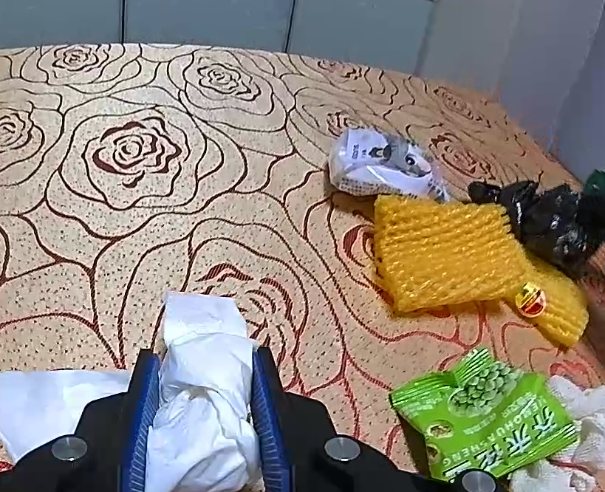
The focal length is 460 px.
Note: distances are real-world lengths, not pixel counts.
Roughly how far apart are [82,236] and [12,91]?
0.20 m

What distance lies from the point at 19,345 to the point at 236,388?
0.331 ft

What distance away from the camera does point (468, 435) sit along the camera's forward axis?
149mm

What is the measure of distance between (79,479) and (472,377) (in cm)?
15.5

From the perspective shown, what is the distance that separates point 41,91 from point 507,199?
1.166 ft

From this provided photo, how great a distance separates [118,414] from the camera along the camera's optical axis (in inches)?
3.21

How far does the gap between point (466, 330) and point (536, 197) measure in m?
0.12

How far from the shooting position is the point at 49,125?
0.27 meters

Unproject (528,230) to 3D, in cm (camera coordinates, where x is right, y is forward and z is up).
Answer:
(14.8, 27.0, 1.0)

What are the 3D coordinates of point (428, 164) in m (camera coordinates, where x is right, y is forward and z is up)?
(0.076, 0.262, 0.048)

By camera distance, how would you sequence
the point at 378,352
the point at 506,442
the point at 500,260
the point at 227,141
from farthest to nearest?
the point at 227,141, the point at 500,260, the point at 378,352, the point at 506,442

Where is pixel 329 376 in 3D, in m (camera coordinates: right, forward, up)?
(0.012, 0.180, -0.052)

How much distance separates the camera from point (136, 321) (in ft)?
0.57

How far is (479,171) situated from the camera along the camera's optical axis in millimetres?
356

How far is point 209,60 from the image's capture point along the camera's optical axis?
401 mm

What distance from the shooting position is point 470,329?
0.719 ft

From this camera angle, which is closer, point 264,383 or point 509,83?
point 264,383

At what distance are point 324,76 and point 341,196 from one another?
0.673ft

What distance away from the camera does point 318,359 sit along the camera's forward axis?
0.18 m

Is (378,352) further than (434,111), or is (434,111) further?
(434,111)

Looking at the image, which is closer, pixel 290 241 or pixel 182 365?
pixel 182 365

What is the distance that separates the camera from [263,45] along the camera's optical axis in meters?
0.94

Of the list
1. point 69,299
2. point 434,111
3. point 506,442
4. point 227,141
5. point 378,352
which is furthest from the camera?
point 434,111
